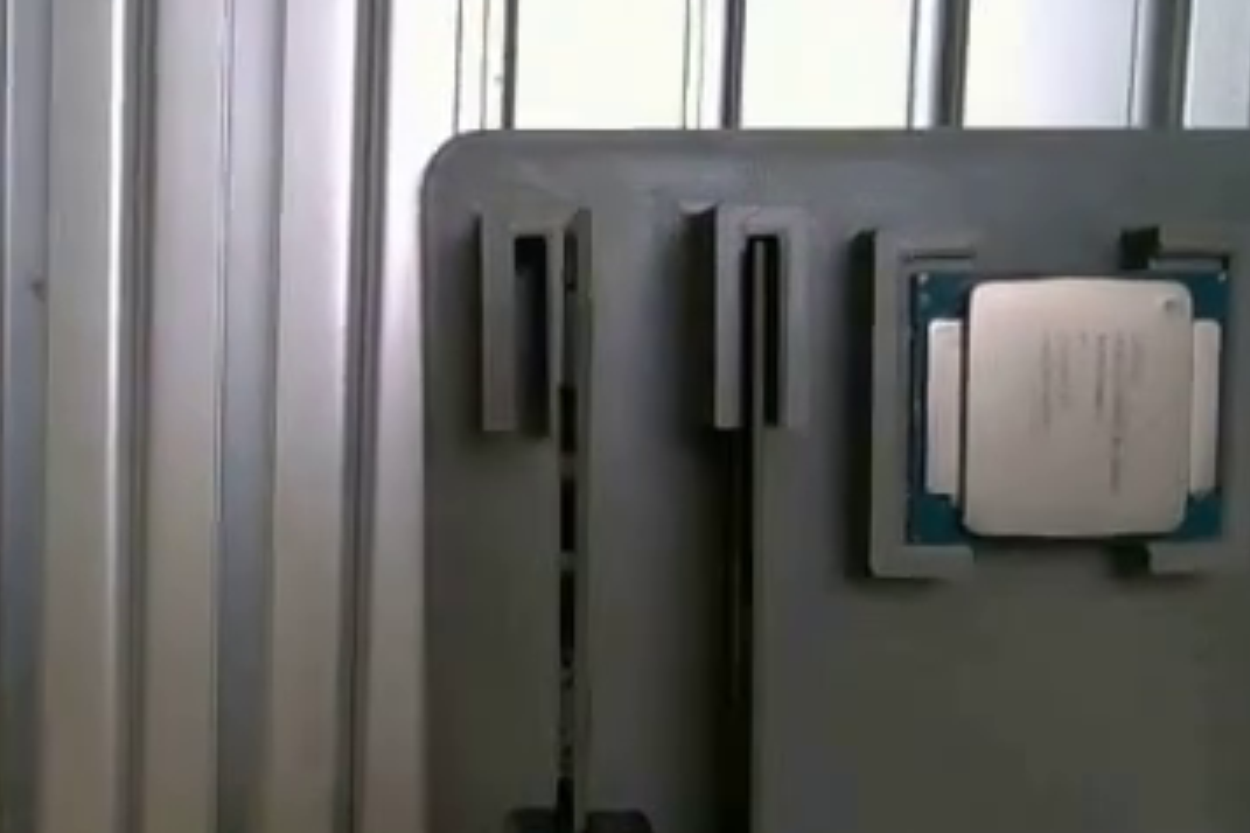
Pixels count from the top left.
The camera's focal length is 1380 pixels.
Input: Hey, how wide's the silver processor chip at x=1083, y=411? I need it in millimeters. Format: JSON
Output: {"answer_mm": 40}
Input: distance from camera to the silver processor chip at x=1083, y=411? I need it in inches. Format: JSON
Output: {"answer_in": 8.9}
